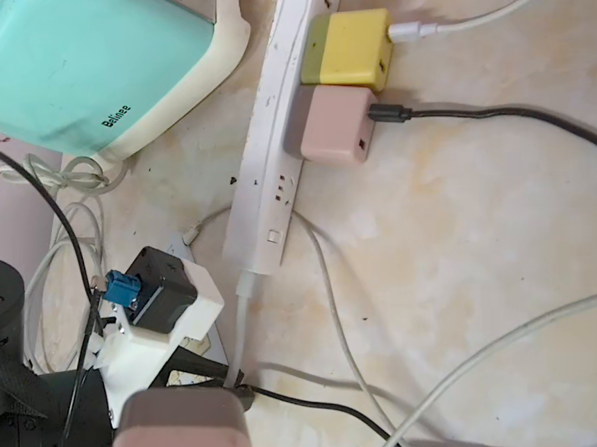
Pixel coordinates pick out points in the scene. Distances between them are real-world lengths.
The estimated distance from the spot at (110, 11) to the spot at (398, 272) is 10.3 inches.
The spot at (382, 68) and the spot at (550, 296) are 5.8 inches apart.
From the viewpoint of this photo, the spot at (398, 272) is 11.5 inches away.
